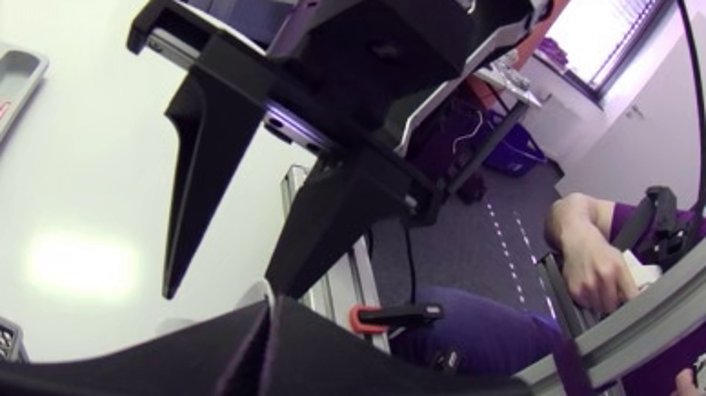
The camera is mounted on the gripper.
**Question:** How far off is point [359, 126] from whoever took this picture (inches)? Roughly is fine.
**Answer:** Point [359, 126] is at a depth of 7 inches.

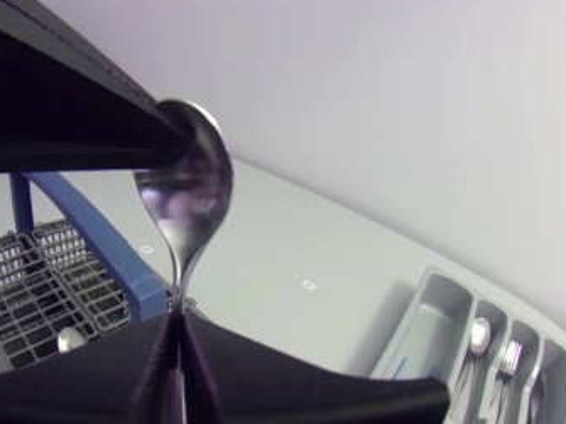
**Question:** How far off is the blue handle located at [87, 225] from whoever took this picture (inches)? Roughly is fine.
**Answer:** The blue handle located at [87, 225] is at a depth of 7 inches.

